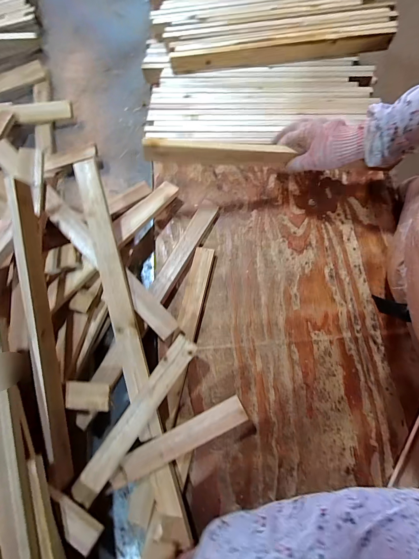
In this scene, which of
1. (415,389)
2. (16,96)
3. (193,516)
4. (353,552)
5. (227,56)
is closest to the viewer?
(353,552)

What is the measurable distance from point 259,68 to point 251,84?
0.047 m

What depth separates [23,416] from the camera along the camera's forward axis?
15.68 inches

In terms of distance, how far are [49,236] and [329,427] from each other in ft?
2.159

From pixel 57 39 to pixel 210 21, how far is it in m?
0.482

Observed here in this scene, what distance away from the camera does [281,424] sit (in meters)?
0.476

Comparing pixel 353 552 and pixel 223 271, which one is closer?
pixel 353 552

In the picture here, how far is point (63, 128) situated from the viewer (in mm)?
718

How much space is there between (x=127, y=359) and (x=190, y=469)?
210 millimetres

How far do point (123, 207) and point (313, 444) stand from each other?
0.591 m

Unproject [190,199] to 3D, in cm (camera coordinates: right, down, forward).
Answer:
(-4.1, -17.5, 60.4)

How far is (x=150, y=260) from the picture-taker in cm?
59.6

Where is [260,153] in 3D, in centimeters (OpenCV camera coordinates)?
(9.0, -22.4, 48.9)

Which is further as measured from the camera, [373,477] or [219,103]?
[219,103]

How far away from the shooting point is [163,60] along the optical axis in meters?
0.667

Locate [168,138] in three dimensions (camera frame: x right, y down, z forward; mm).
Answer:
(-90, -307, 601)

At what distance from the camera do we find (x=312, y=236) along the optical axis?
0.569m

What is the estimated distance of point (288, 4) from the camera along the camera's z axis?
62.4cm

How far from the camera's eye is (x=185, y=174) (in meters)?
0.620

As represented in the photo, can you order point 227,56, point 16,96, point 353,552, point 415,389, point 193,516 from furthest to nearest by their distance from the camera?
1. point 16,96
2. point 227,56
3. point 415,389
4. point 193,516
5. point 353,552

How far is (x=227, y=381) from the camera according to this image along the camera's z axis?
0.505 m

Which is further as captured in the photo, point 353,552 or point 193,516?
point 193,516

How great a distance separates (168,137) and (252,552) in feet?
2.277
